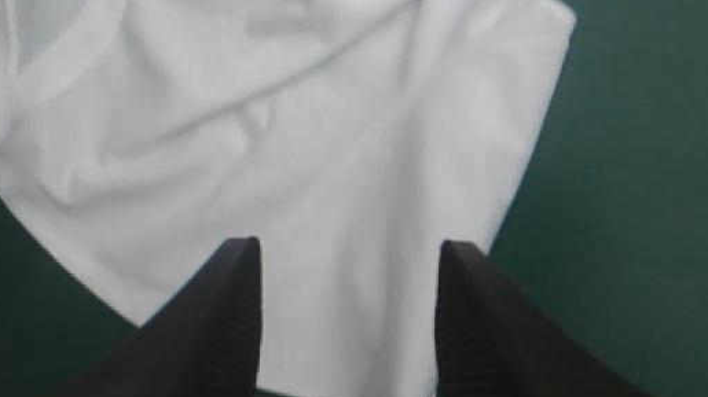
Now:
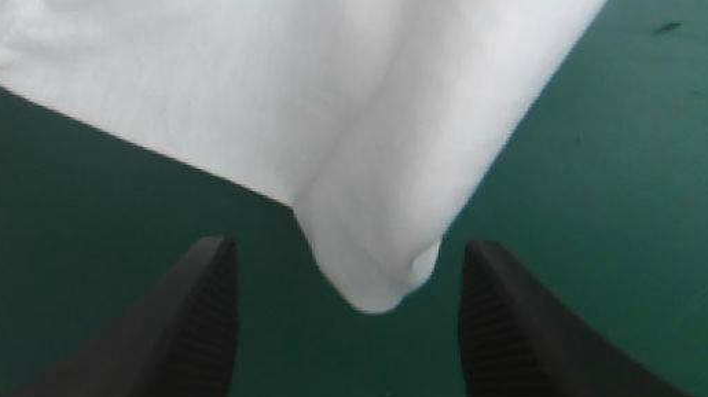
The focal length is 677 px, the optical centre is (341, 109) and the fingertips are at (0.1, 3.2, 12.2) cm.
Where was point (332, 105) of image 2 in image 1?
[364, 351]
